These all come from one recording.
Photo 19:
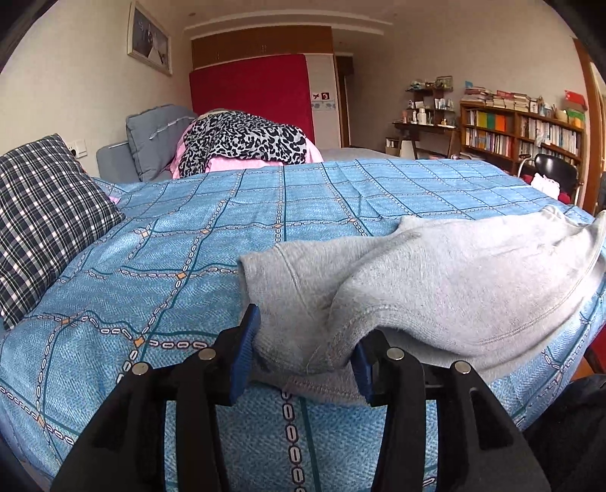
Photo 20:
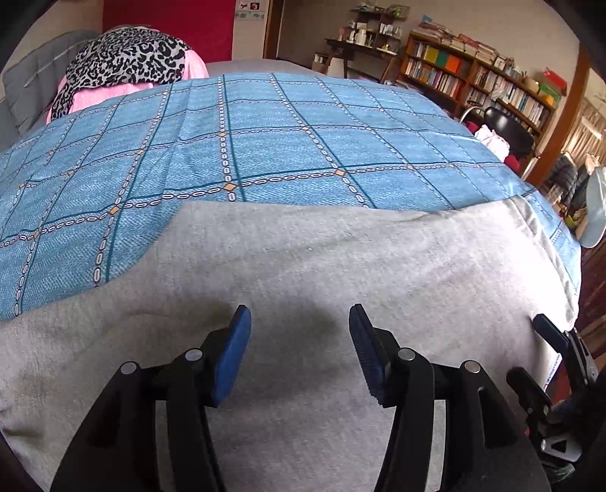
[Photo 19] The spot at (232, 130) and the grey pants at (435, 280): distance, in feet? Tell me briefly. 4.0ft
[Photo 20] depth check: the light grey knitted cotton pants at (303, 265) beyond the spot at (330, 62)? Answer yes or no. no
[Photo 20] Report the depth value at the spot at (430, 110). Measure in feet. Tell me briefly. Roughly 1.9ft.
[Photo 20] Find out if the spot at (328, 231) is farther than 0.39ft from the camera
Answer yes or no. yes
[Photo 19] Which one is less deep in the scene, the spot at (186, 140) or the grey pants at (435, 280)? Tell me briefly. The grey pants at (435, 280), I think.
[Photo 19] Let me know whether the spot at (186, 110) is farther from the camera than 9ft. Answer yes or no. no
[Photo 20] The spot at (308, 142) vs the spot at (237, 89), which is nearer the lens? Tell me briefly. Should be the spot at (308, 142).
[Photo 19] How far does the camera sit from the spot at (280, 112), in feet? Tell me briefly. Around 10.3ft.
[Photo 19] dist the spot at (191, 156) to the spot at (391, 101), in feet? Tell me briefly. Best guess: 12.6ft.
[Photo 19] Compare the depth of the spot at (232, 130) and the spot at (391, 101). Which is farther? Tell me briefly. The spot at (391, 101) is the more distant one.
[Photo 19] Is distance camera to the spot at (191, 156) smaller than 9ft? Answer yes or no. yes
